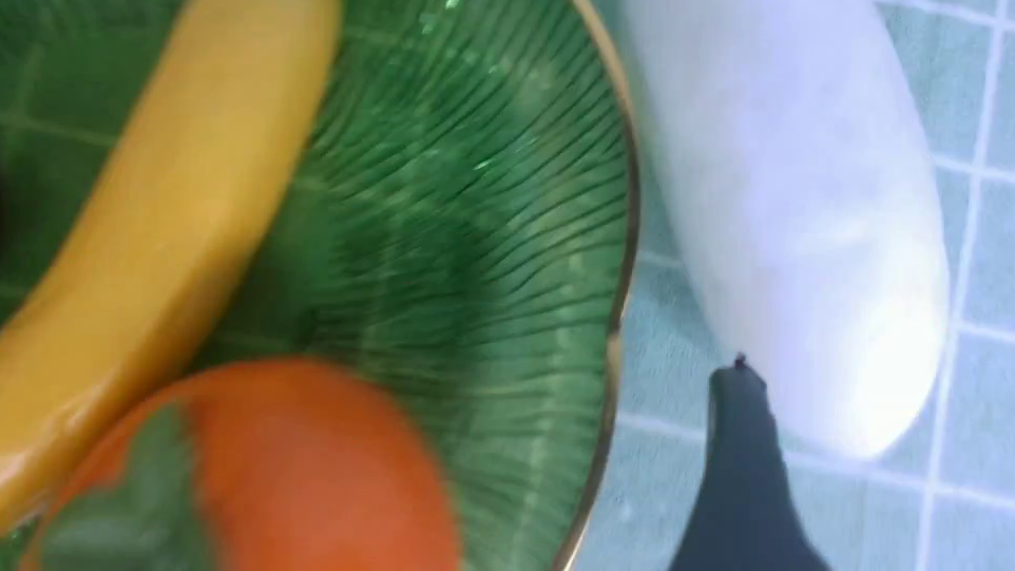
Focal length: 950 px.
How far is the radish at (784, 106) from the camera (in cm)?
21.3
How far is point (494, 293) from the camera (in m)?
0.242
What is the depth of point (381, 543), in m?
0.166
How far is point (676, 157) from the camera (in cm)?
21.7
